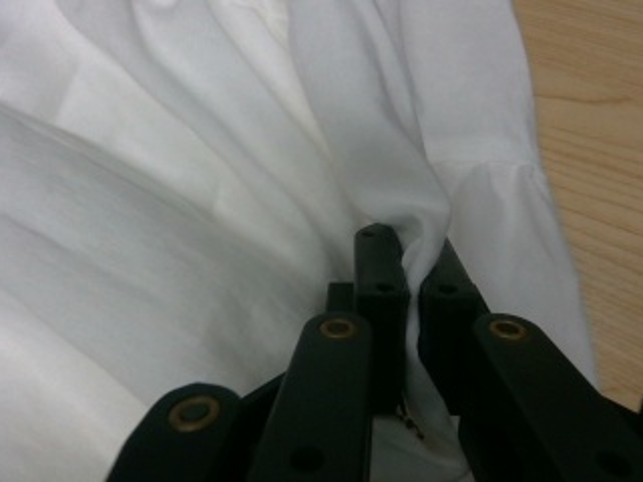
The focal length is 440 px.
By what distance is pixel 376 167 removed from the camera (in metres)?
0.109

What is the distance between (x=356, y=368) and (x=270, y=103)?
3.50 inches

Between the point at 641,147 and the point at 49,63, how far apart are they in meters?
0.189

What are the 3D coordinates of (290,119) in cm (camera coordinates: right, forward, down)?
(-0.9, 12.4, -3.4)

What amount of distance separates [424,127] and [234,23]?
0.235 feet

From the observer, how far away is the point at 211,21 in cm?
14.3

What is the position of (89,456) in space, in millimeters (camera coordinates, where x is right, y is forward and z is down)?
(-47, 92, 44)

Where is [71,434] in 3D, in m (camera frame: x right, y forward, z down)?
(-0.052, 0.093, 0.040)

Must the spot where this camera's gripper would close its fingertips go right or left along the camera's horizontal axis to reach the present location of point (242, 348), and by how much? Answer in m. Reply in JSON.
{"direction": "left", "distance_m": 0.034}

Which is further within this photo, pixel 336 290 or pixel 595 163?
pixel 595 163

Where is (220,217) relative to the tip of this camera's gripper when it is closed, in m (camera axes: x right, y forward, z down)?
(-0.043, 0.001, -0.014)

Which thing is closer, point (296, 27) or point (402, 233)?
point (402, 233)

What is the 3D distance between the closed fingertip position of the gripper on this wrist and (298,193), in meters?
0.031

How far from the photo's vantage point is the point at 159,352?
0.097 metres

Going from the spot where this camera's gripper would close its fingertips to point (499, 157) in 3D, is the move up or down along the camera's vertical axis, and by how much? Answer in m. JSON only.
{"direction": "up", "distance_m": 0.031}

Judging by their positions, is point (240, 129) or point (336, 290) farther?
point (240, 129)

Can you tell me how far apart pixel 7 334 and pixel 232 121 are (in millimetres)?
74

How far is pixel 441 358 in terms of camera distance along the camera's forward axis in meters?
0.076

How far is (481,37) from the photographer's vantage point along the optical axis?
136mm

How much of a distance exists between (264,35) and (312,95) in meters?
0.031

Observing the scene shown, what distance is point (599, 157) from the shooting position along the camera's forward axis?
13.1 centimetres

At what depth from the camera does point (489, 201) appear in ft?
0.355

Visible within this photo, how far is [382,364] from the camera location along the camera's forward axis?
0.257 feet

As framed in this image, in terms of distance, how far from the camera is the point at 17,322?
0.101 m

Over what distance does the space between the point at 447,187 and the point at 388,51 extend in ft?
0.163
